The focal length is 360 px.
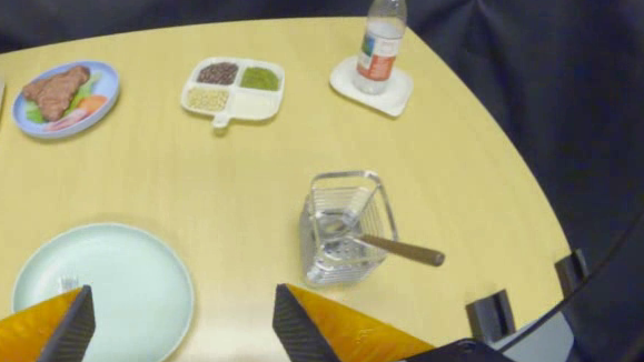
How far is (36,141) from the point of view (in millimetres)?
408

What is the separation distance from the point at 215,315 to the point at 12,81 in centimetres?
63.6

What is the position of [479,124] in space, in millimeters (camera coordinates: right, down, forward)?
(293, -99, 591)

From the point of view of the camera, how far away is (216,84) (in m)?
0.538

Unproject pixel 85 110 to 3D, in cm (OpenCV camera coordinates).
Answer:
(-35.1, -12.0, 44.4)

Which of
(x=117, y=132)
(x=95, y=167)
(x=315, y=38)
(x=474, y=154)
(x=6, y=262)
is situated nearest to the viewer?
(x=6, y=262)

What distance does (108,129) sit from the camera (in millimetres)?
454

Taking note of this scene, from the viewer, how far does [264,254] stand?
387 millimetres

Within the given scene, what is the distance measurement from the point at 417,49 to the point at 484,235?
50.0 cm

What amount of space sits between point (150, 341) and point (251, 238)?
0.562ft

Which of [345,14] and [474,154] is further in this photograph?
[345,14]

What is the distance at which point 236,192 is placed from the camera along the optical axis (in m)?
0.432

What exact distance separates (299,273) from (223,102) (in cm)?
30.9

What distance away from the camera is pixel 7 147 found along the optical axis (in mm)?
386

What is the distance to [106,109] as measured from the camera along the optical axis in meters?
0.453

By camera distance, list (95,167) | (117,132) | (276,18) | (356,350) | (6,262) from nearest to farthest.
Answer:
(356,350) < (6,262) < (95,167) < (117,132) < (276,18)

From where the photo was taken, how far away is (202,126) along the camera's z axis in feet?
1.624

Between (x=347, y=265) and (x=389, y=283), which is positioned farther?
(x=389, y=283)

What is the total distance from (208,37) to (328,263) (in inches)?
23.37

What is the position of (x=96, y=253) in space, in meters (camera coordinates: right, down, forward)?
(-0.233, 0.098, 0.324)

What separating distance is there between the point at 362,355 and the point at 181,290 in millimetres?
273

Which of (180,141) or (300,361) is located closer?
(300,361)

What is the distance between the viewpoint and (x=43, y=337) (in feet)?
0.261
